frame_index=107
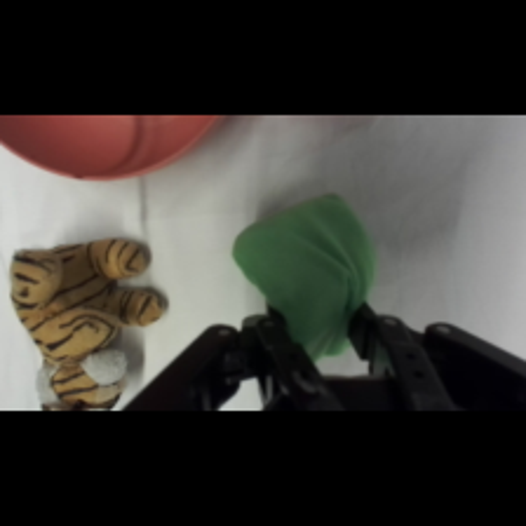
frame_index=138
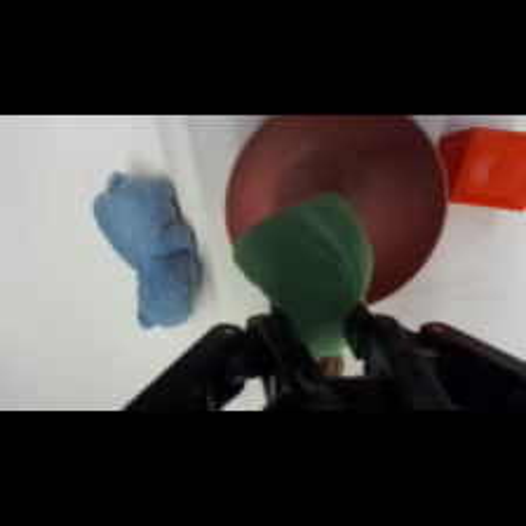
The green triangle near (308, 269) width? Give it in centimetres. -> 6.0 centimeters
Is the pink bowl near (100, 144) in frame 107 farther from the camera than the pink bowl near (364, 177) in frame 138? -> nope
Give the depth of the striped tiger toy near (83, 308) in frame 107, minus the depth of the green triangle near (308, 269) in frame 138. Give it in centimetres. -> 4.1 centimeters
